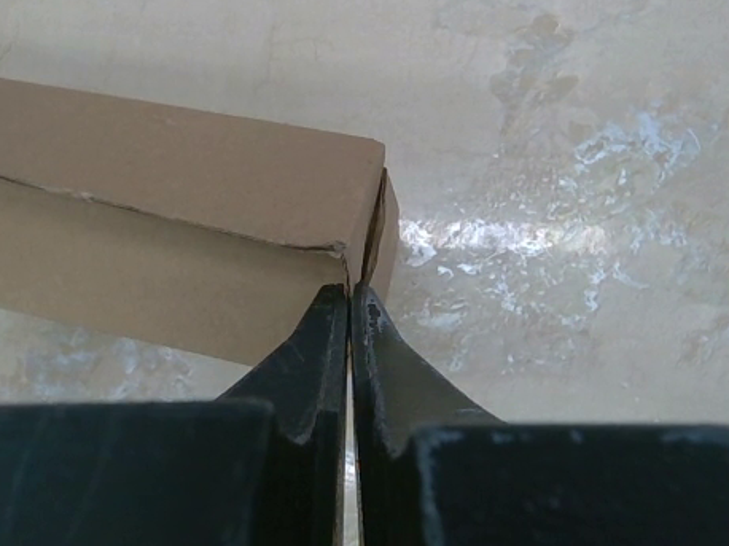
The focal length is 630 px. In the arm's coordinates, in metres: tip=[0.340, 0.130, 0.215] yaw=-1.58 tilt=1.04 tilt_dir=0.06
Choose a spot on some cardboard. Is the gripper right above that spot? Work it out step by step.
Cardboard: pixel (26, 171)
Spot straight below the gripper: (392, 315)
Gap right in the image ≈ -0.091 m
Gap up in the image ≈ 0.035 m
Image right, in the arm's axes = (cos(yaw), sin(yaw)) = (cos(-1.58), sin(-1.58)) = (-0.009, -1.000)
Image up, in the arm's axes = (-sin(yaw), cos(yaw)) = (1.000, -0.009)
Move = gap right · image right + gap up · image up = -0.091 · (-0.009, -1.000) + 0.035 · (1.000, -0.009) = (0.036, 0.091) m
Target = tip + move = (0.340, 0.130) + (0.036, 0.091) = (0.376, 0.221) m
Length of the move = √(0.036² + 0.091²) = 0.098 m
Lined up (within 0.02 m)? 0.098 ≥ 0.02, so no
